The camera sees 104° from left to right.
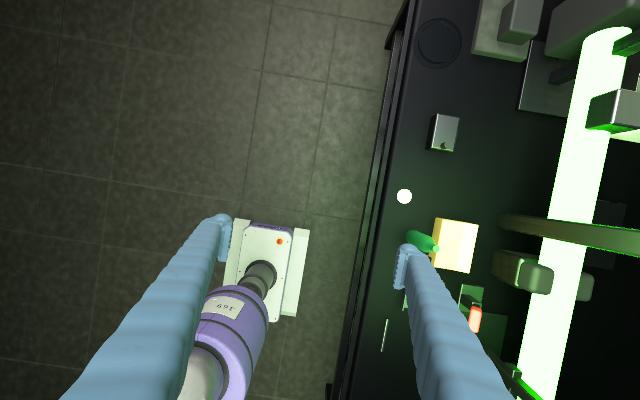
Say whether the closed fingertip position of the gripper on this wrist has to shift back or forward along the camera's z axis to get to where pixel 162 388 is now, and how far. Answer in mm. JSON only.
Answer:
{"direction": "back", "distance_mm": 235}

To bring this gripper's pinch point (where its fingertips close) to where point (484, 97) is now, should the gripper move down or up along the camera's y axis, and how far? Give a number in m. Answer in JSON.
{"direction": "up", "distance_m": 0.448}

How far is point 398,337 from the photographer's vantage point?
0.986 meters

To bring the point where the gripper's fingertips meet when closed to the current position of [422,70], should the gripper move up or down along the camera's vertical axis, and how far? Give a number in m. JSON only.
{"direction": "up", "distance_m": 0.546}

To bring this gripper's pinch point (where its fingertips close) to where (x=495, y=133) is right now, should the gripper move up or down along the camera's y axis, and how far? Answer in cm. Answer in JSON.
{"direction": "up", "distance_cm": 31.3}

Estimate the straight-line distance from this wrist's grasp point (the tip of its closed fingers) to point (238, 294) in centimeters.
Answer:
73.9

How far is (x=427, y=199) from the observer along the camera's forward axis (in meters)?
0.964

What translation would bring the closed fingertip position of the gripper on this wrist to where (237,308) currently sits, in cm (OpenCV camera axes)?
(-26.6, 30.2, 53.0)

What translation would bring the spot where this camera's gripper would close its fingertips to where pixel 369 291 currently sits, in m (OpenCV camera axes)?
(0.201, 0.301, 0.680)

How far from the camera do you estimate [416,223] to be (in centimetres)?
96.8

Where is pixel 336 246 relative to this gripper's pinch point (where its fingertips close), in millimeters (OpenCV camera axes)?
(123, 269, 1456)

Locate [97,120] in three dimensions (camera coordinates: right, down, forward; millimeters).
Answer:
(-1503, -537, 1687)

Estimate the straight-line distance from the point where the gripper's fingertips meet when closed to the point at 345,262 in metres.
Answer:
1.523

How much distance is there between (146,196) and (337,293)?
4.869 ft

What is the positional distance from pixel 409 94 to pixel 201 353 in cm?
106.2

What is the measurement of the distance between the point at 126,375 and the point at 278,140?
5.672 feet

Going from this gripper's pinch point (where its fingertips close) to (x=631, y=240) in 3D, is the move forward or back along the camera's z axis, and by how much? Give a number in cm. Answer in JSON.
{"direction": "forward", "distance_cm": 25.7}

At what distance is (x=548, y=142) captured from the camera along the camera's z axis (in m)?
0.964

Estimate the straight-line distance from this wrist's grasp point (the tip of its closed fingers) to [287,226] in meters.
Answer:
1.466

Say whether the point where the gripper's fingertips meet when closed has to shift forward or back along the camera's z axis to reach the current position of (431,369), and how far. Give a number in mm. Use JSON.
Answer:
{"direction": "back", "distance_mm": 202}
